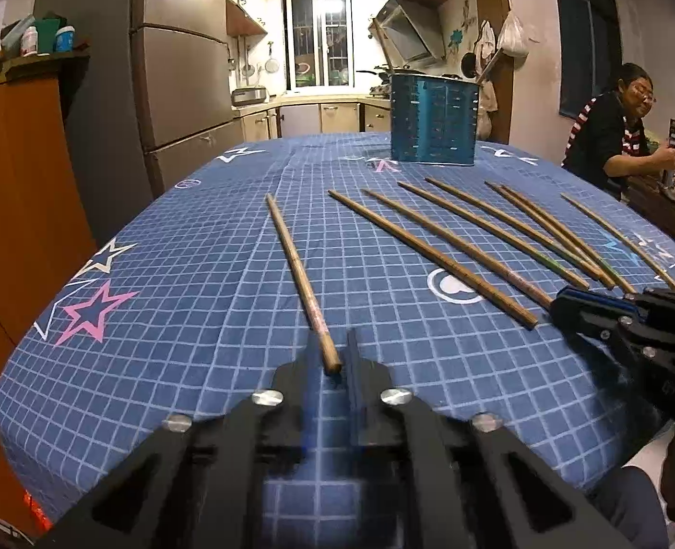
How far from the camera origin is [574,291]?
129mm

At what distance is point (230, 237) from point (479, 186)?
0.297m

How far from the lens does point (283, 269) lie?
18.8 centimetres

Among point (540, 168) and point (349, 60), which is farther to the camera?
point (349, 60)

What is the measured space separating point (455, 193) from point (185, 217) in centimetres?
29.0

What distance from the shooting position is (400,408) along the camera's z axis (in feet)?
0.236

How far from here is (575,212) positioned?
0.900ft

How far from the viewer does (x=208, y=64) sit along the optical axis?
74.8 cm

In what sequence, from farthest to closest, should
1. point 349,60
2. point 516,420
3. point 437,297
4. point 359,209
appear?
1. point 349,60
2. point 359,209
3. point 437,297
4. point 516,420

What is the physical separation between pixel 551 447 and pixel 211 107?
1.122m

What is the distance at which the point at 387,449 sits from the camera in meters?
0.065

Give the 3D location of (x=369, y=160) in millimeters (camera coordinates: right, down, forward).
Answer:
(50, -174, 426)

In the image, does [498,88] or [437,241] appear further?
[498,88]

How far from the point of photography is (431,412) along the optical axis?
0.070m

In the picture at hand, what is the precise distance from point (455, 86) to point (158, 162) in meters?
0.683

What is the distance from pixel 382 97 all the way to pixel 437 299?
2.181 m

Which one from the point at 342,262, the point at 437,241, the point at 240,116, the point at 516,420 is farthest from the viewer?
the point at 240,116

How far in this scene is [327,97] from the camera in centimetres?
260.8

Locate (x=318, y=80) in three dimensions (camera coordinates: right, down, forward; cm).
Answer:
(-20.9, -225.7, 290.1)

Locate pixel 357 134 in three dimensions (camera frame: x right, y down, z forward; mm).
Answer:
(51, -346, 671)

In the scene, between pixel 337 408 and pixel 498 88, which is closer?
pixel 337 408

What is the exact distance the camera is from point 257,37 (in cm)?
239.9

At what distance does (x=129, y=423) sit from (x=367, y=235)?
0.198m
